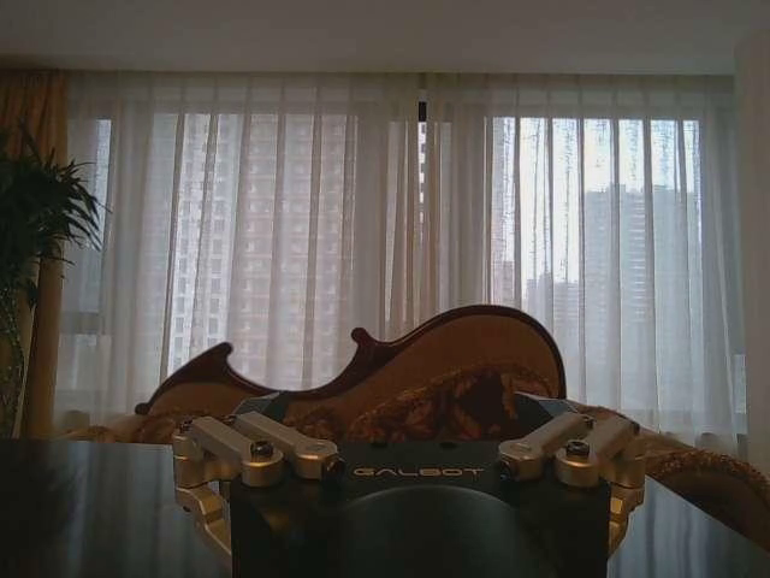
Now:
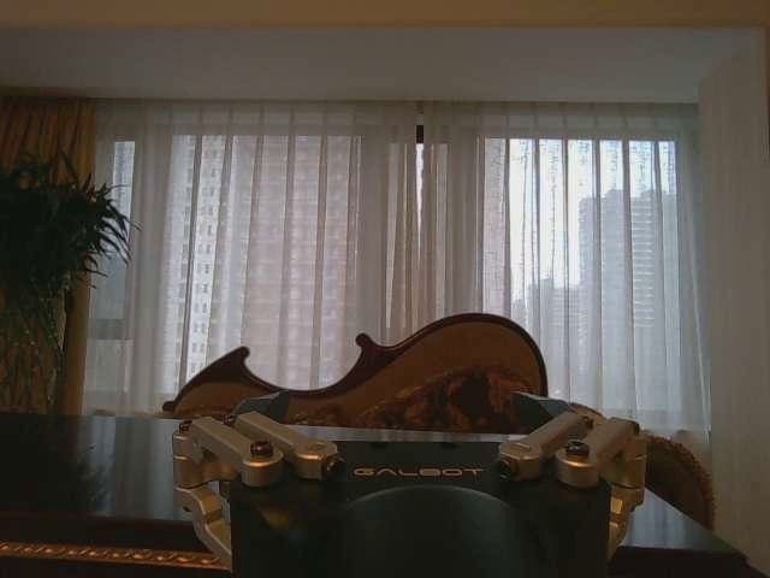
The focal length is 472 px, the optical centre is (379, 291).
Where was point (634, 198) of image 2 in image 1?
[656, 180]
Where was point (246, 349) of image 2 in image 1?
[228, 345]
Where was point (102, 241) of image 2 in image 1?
[71, 225]
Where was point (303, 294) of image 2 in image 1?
[295, 284]
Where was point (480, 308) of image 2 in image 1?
[488, 300]
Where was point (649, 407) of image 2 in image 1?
[671, 408]
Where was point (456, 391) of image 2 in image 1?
[466, 394]
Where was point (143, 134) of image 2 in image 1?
[121, 111]
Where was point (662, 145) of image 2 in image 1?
[686, 123]
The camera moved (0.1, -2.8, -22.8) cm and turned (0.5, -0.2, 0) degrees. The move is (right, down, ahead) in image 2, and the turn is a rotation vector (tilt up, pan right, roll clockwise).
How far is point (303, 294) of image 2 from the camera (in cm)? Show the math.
Match in image 1: (295, 284)
Lens distortion: small
Without the rotation = (295, 284) rotated by (-0.5, 0.2, 0) degrees = (297, 288)
Parallax in x = 297 - 303 = -6 px, too small to triangulate
Depth by eye ~ 276.3 cm
